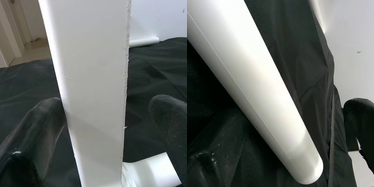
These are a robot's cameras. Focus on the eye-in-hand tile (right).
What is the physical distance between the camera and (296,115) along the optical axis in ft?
0.31

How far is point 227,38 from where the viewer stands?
6.6cm

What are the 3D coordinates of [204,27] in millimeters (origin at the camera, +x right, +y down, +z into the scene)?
(-31, -26, 64)

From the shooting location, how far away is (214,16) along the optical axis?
6.2cm

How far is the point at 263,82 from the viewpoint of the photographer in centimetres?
7.6

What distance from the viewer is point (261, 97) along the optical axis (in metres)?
0.08

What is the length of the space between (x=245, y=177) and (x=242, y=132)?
35mm

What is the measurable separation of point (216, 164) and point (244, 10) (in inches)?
2.53

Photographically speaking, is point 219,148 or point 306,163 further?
point 306,163

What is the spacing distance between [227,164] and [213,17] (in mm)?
60

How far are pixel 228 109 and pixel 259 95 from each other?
0.070ft

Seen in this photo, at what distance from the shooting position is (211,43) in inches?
2.65

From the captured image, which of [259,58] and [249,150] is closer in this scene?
[259,58]

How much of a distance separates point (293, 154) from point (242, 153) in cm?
3.2

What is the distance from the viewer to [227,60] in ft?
0.23

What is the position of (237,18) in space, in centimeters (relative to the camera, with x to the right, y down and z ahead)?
(-1.8, -3.1, 6.5)

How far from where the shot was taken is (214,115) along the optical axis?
88mm

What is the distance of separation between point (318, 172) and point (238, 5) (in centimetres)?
11.3

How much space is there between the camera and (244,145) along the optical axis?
9.6cm

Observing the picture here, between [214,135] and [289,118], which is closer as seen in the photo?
[214,135]

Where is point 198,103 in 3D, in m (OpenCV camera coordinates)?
(-0.042, 0.005, 0.083)
